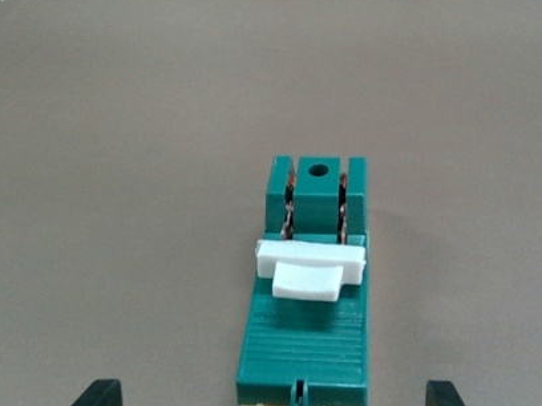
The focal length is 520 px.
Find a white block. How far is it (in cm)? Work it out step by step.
Pixel: (311, 271)
Edges: (258, 267), (361, 273)
Size in pixels = √((361 - 258)² + (273 - 267)²) = 103 px
True size ≈ 3.7 cm
Distance from the camera = focal length × true size / size in pixels = 520 × 3.7 / 103 = 18.7 cm
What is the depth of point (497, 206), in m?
0.266
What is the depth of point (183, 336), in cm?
21.3
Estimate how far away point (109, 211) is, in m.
0.275
